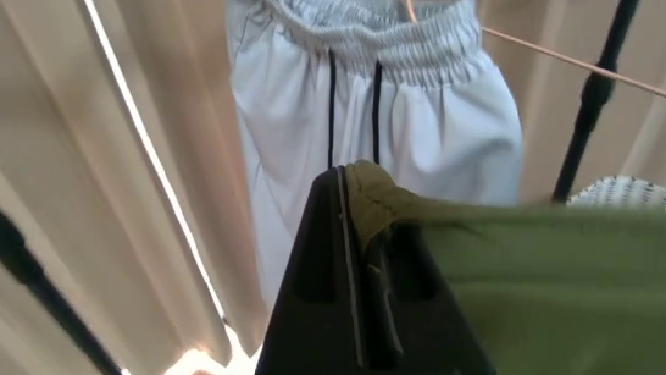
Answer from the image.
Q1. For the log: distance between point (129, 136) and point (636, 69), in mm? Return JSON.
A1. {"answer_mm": 1098}

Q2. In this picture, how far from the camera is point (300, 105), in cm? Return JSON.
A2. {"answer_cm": 43.0}

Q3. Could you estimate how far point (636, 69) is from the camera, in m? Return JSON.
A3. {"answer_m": 0.945}

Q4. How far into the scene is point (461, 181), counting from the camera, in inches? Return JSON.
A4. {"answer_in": 13.3}

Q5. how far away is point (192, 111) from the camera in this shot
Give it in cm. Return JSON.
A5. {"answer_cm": 67.5}

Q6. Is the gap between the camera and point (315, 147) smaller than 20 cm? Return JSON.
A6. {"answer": false}

